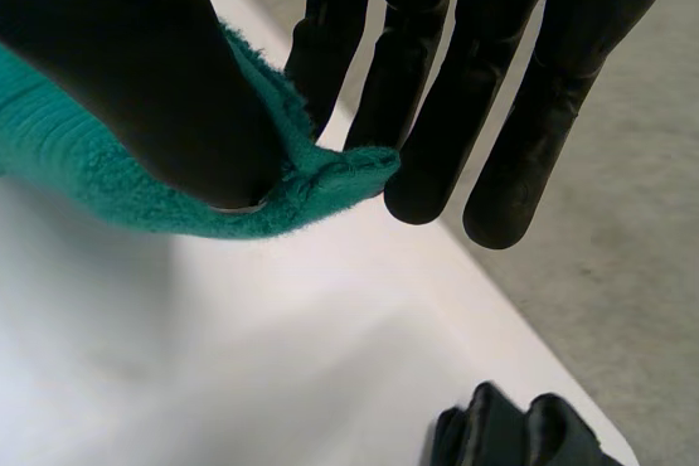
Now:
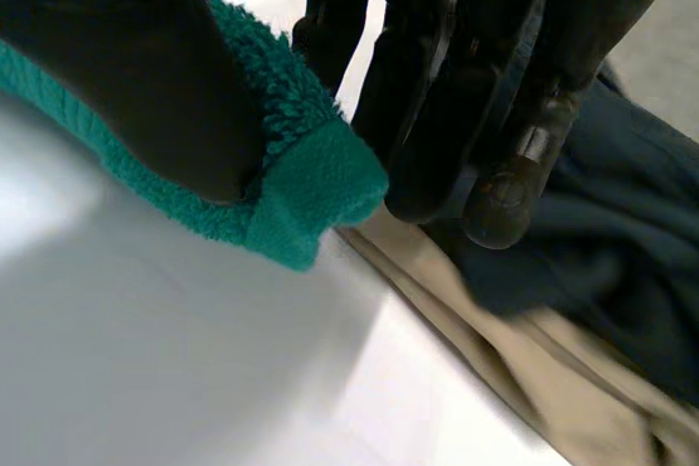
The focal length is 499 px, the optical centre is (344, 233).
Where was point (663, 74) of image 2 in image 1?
out of view
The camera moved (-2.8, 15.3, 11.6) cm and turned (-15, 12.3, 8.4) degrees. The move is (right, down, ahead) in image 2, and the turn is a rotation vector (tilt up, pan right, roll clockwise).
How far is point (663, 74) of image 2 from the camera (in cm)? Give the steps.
Same point in image 1: out of view, so can't triangulate
Depth by eye ≈ 55.4 cm
